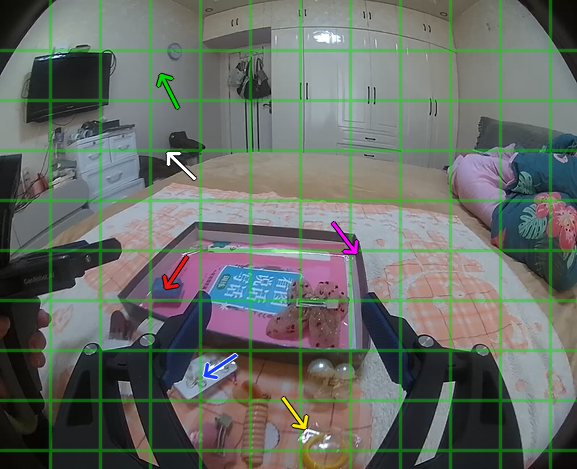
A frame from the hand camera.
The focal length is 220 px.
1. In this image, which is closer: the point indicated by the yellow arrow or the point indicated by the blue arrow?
Closer: the point indicated by the yellow arrow
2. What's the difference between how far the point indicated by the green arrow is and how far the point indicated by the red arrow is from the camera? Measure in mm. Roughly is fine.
By about 1366 mm.
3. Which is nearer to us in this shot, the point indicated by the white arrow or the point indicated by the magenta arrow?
The point indicated by the magenta arrow is closest.
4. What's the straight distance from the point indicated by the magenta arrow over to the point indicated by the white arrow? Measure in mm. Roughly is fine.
roughly 2474 mm
